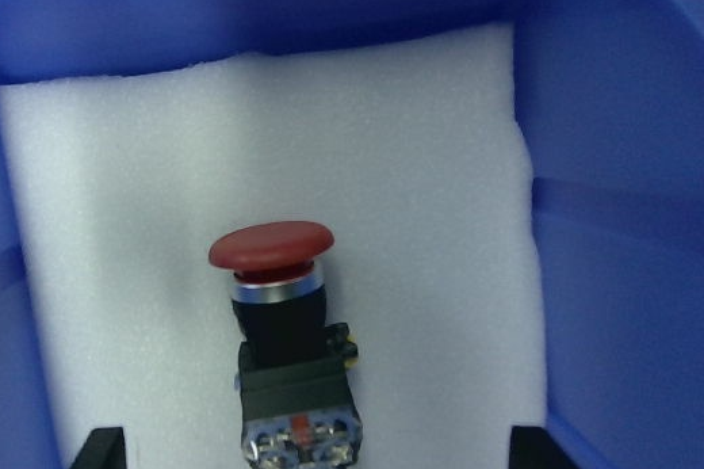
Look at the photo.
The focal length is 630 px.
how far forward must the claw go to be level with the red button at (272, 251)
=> Roughly 2.3 centimetres.
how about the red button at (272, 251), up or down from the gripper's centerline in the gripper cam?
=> Up.
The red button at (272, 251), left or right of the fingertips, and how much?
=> 1.3 centimetres left.
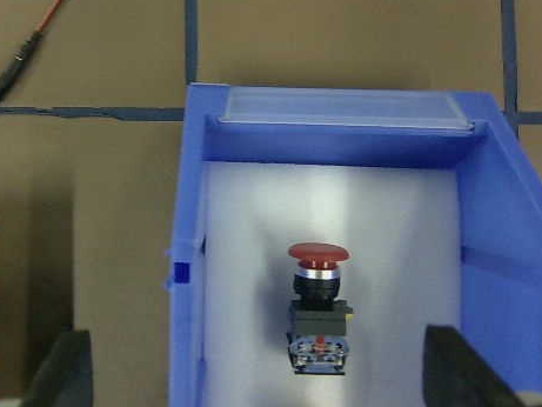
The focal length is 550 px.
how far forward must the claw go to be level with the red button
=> Roughly 18.1 centimetres.
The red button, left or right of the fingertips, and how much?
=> 5.1 centimetres right.
